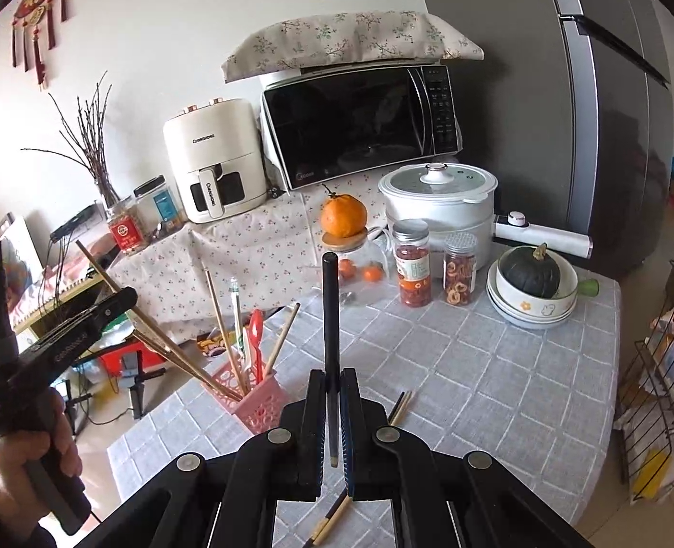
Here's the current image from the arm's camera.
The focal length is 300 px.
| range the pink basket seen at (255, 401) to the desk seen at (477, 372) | 30.5cm. |
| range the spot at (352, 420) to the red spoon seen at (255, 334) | 24.2cm. |
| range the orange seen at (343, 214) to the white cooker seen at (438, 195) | 16.2cm. |
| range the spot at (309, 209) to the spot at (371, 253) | 25.2cm. |
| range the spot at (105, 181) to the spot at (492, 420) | 112.9cm. |
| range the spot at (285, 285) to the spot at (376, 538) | 63.7cm. |
